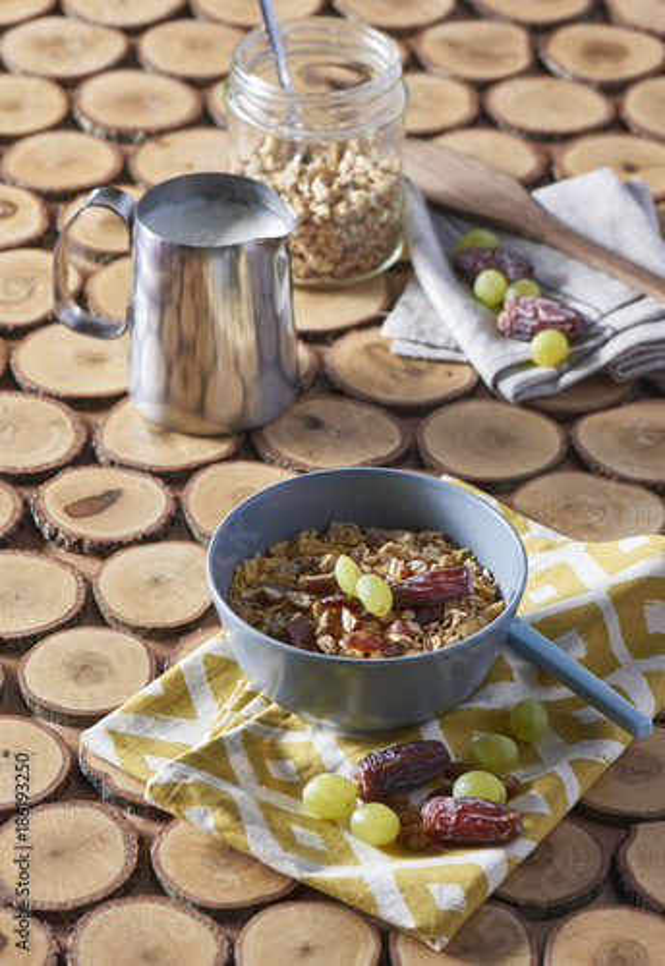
Is the granola cereal located at (339, 617) more distant from the camera than 0.4 meters? yes
What's the z-distance of the glass jar from the camera? Roughly is fine. 1.15 meters
The spot at (221, 323) nearer to the lens than the spot at (582, 35)? yes
Is the spot at (648, 497) less than 2 meters out from the lens? yes
How far into the scene is the cross-section wood slice located at (333, 435), counting from the camera? Roughly is fine. 1.09 meters
